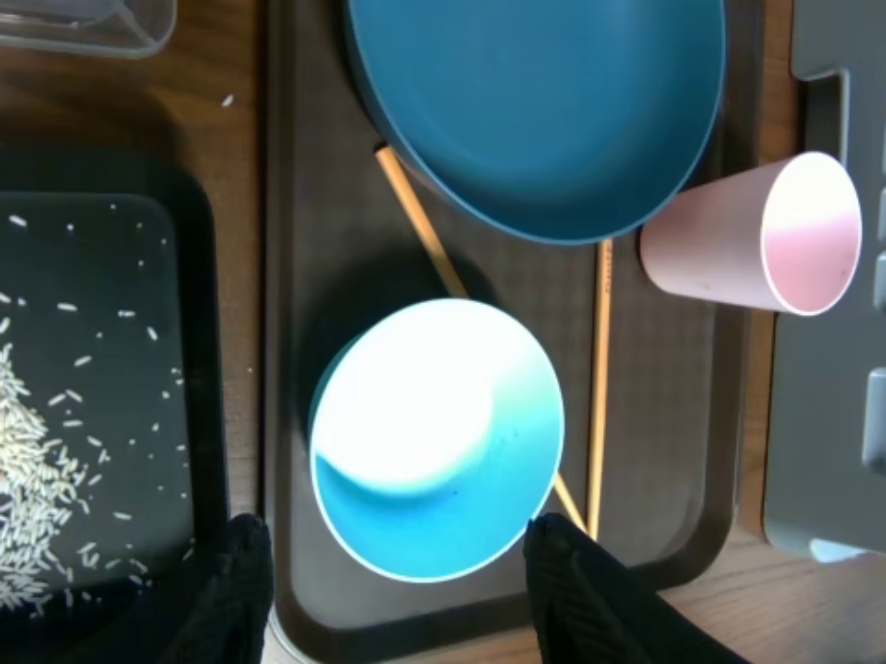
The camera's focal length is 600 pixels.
<question>Where does the brown serving tray near (x=349, y=270) sit laterally compared with the fingertips?
[A] right by 2.0 cm
[B] left by 2.0 cm</question>
<answer>B</answer>
<question>vertical offset of the black tray near (x=133, y=203) from the tool axis in the tool frame?</question>
<answer>up by 1.3 cm</answer>
<question>Must the end effector translate rightward to align with the black tray near (x=133, y=203)?
[A] No
[B] Yes</question>
<answer>A</answer>
<question>how far till the fingertips are even with the black tray near (x=133, y=203)
[A] 16.8 cm
[B] 4.0 cm
[C] 34.6 cm
[D] 8.2 cm</question>
<answer>A</answer>
